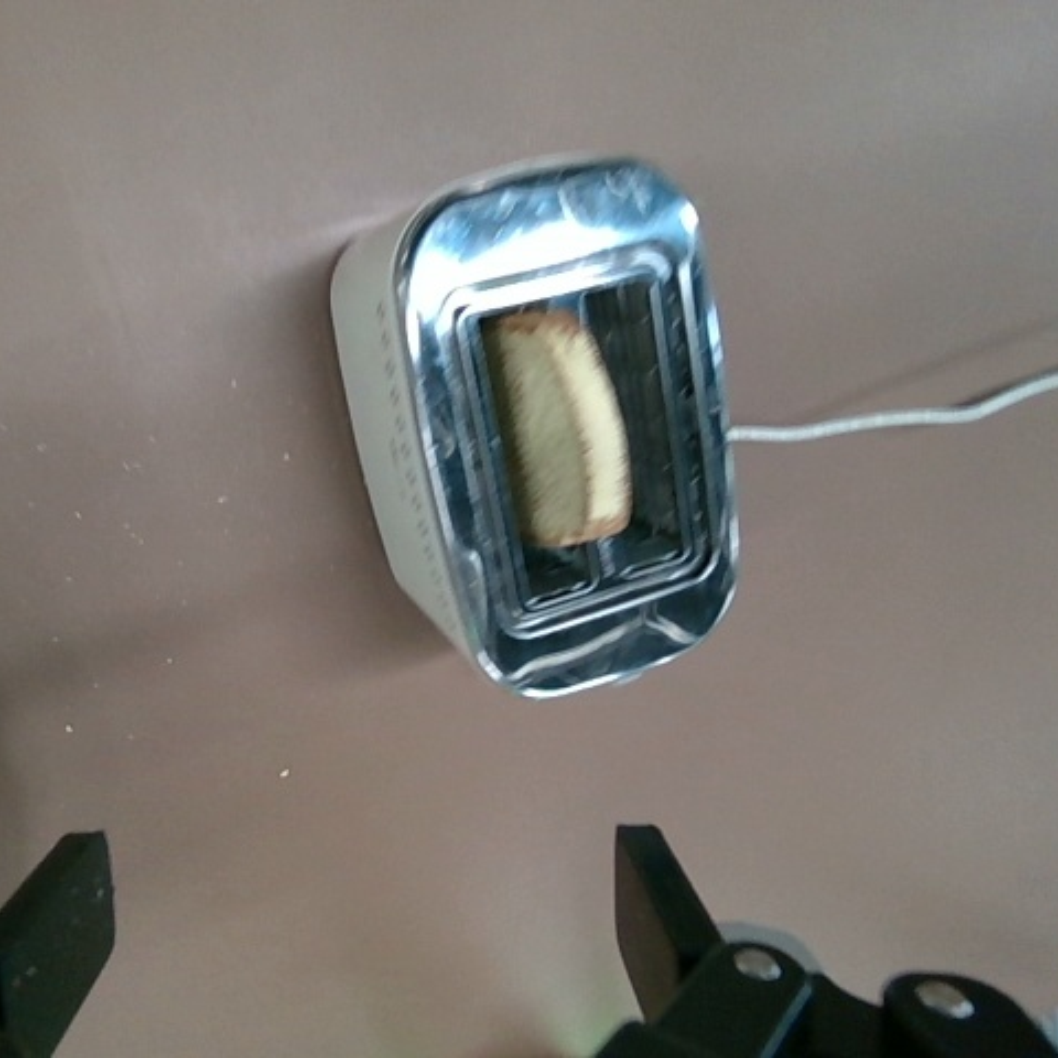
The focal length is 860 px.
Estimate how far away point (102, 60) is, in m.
0.46
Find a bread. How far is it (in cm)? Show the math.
Location: (560, 430)
Endpoints: (541, 309), (584, 543)
Apparent span = sqrt((584 - 541)**2 + (543 - 309)**2) = 238 px
True span ~ 10.5 cm
Depth = focal length * true span / apparent span = 860 * 10.5 / 238 = 37.9 cm
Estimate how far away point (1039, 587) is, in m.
0.74
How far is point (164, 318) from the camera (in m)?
0.50
